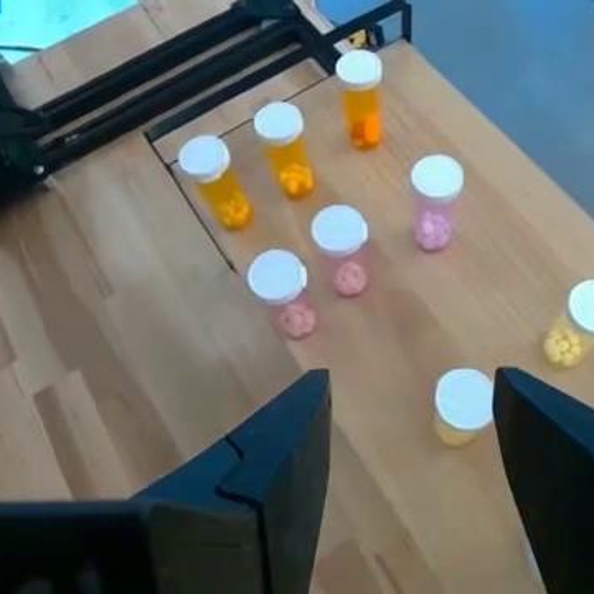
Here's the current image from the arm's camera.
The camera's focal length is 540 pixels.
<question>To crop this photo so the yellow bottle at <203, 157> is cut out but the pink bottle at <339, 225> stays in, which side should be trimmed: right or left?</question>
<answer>left</answer>
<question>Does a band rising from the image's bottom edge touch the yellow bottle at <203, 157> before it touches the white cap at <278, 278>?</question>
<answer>no</answer>
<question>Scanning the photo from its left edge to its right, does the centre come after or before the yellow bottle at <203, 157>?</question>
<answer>after</answer>
